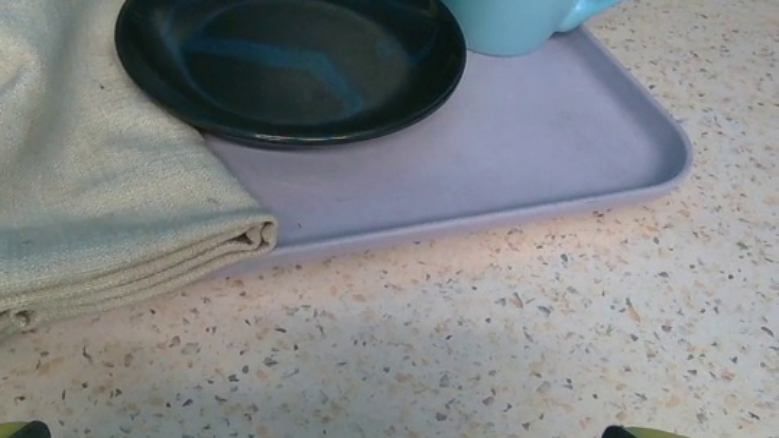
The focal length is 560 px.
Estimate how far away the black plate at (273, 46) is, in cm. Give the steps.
Real span ~ 14.9 cm
Opposite edges: (116, 45), (464, 45)
Span in the image = 464 - 116 = 348 px
Depth = focal length * real span / span in the image = 560 * 14.9 / 348 = 24.0 cm
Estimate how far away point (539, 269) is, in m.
0.201
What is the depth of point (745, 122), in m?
0.263
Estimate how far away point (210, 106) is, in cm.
22.0
